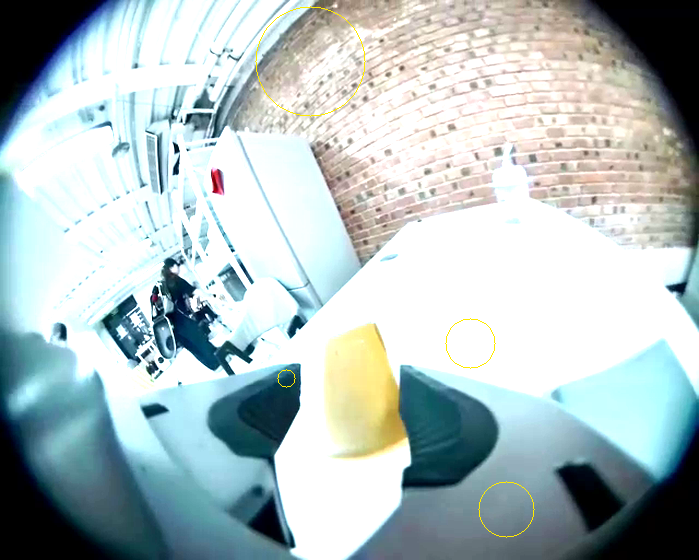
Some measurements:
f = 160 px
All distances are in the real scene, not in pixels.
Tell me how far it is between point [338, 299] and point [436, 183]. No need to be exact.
0.88 m

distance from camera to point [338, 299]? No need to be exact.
0.38 m

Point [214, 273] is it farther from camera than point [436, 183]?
Yes

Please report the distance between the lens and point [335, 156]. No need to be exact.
0.96 m

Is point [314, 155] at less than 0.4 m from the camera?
No

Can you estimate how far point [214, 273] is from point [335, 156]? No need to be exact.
1.75 m

